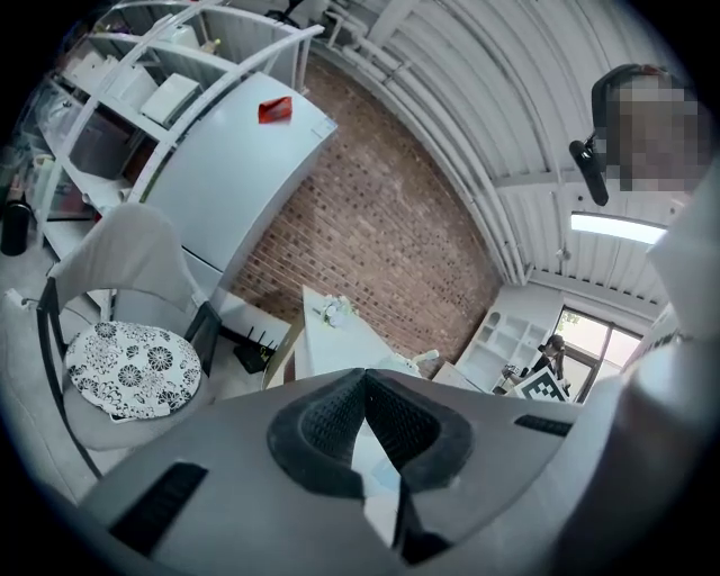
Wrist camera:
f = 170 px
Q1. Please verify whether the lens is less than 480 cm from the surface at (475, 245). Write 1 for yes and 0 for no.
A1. 1

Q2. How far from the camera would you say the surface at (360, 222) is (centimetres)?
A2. 140.8

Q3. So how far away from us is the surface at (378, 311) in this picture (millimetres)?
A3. 1707

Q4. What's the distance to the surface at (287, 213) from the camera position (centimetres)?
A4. 116.4

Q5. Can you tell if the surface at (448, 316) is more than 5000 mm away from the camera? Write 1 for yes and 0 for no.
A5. 0

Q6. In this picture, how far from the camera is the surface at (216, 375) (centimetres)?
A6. 80.0

